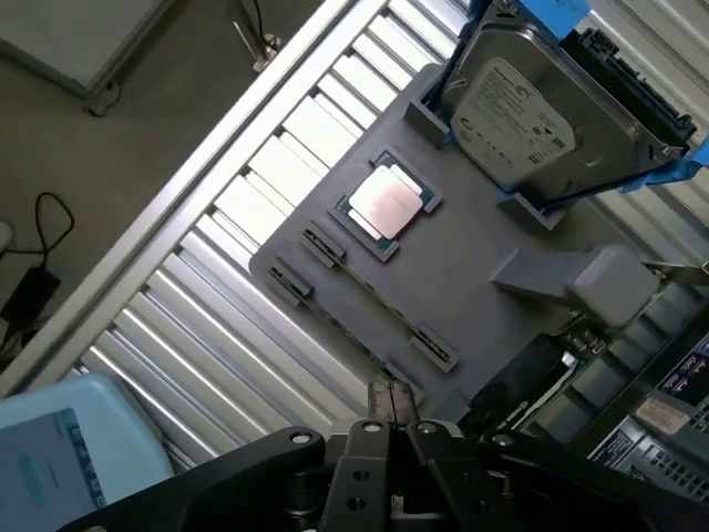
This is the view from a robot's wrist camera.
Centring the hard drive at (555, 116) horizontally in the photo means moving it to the left.
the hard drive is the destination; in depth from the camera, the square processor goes closer
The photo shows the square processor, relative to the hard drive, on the left.
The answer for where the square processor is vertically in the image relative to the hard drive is down.
